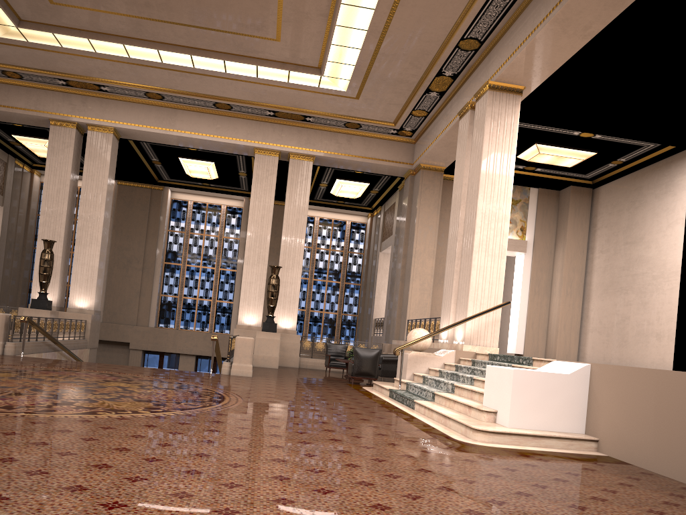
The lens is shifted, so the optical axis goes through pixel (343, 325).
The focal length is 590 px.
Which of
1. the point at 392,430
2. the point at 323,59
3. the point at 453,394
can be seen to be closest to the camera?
the point at 392,430

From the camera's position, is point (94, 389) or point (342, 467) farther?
point (94, 389)

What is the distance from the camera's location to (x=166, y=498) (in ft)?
10.5

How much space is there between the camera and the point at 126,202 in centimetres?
2346

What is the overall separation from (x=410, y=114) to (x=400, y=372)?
8.44 m

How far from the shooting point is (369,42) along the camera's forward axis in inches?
496

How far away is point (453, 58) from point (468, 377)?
7.44 metres

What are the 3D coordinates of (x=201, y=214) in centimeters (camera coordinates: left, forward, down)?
(585, 2450, -461)

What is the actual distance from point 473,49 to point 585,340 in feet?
31.3

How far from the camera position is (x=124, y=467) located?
379cm

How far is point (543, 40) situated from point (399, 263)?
898 cm

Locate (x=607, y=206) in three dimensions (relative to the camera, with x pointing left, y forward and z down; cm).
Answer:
(-782, 1741, -351)

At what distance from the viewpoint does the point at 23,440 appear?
427 centimetres

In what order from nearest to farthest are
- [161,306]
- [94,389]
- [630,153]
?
[94,389] < [630,153] < [161,306]

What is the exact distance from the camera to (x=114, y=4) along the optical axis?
40.4 ft

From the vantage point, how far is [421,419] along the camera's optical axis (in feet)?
25.7

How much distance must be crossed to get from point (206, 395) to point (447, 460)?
13.6 feet

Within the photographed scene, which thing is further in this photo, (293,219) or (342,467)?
(293,219)

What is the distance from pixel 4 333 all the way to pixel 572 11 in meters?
11.7

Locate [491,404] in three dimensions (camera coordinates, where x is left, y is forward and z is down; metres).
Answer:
(-1.81, 7.19, 0.96)

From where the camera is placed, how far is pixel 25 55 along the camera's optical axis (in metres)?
14.9

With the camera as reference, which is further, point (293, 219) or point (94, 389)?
point (293, 219)

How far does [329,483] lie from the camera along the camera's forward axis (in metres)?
3.88
